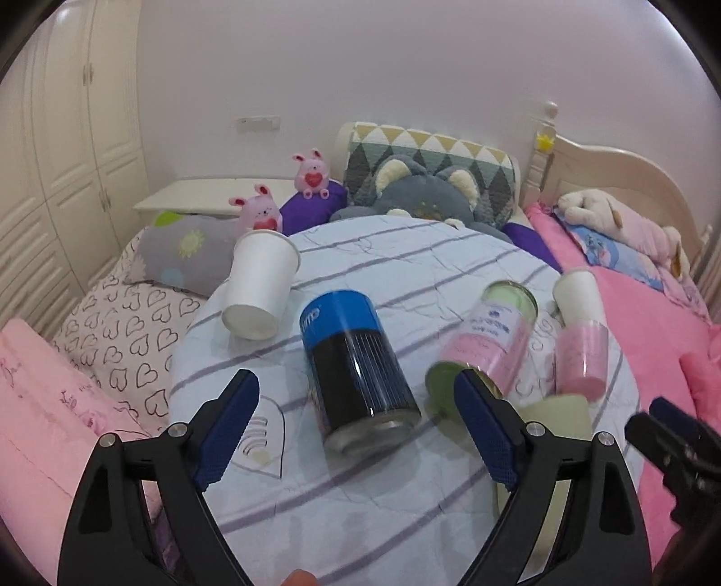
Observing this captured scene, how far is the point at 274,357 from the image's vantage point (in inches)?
9.23

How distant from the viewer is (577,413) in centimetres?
12.7

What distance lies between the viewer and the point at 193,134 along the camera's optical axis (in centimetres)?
118.0

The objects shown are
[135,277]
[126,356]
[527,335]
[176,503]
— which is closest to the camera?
[176,503]

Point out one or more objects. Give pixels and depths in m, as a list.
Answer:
- white paper cup (258,289): 0.226 m
- blue-and-black can (355,365): 0.166 m
- nightstand (211,194): 1.162 m

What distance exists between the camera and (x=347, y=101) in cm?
98.5

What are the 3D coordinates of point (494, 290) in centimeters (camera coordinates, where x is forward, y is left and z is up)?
(24.7, -13.6, 0.6)

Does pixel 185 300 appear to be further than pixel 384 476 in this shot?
Yes

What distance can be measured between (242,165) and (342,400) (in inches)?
58.18

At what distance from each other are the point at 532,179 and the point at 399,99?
2.230 feet

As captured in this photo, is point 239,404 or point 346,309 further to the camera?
point 346,309

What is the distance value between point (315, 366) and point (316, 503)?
0.319 ft

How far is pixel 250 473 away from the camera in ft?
0.511

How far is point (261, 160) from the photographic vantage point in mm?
1248

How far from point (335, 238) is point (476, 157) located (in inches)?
33.65

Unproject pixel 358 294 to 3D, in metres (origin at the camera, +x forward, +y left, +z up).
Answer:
(0.215, -0.003, 0.001)

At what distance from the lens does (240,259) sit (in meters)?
0.245

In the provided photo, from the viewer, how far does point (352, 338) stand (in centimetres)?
18.1
